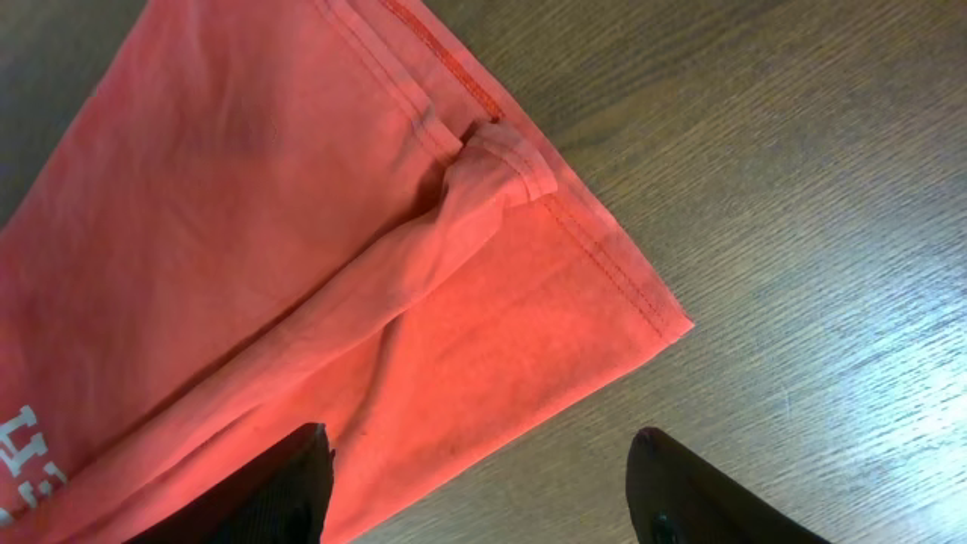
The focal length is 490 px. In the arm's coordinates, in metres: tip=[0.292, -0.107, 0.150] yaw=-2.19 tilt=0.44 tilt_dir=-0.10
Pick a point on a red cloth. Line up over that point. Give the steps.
Red cloth: pixel (313, 244)
Spot straight below the gripper: (550, 324)
Offset right in the picture ≈ -0.133 m
Offset up in the picture ≈ 0.040 m
Picture right, in the arm's axes = (cos(yaw), sin(yaw)) = (cos(-2.19), sin(-2.19)) = (-0.580, -0.814)
Picture up, in the arm's axes = (-sin(yaw), cos(yaw)) = (0.814, -0.580)
Move = offset right × picture right + offset up × picture up = -0.133 × (-0.580, -0.814) + 0.040 × (0.814, -0.580) = (0.110, 0.085) m
Goal = tip + move = (0.292, -0.107) + (0.110, 0.085) = (0.402, -0.022) m
Distance to move = √(0.110² + 0.085²) = 0.139 m
Lined up before the move (within 0.02 m)? 0.139 ≥ 0.02, so no
